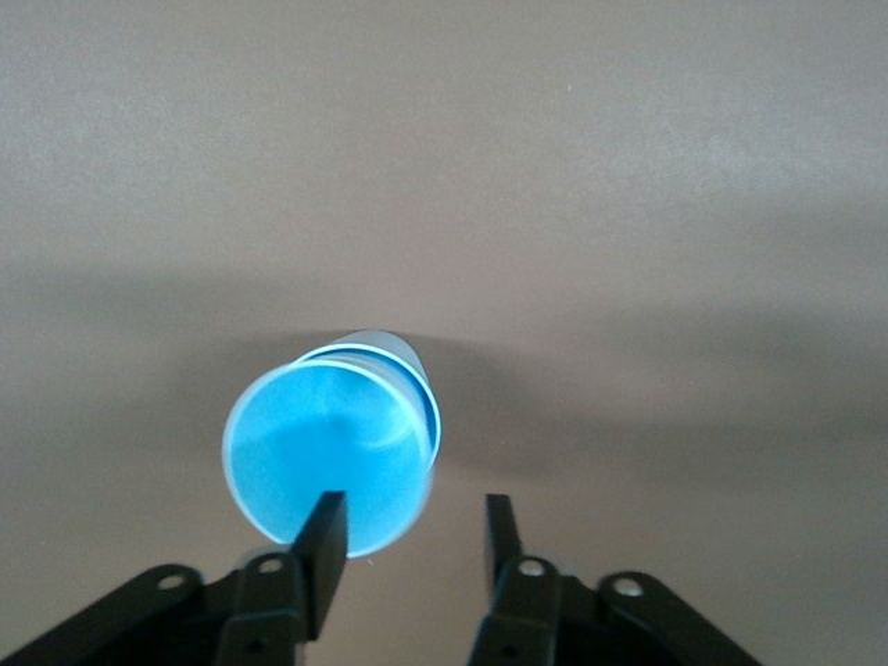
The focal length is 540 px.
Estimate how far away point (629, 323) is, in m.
0.30
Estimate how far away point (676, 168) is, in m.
0.29
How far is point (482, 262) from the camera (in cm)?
29.7
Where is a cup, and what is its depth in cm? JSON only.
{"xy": [328, 453], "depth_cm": 27.4}
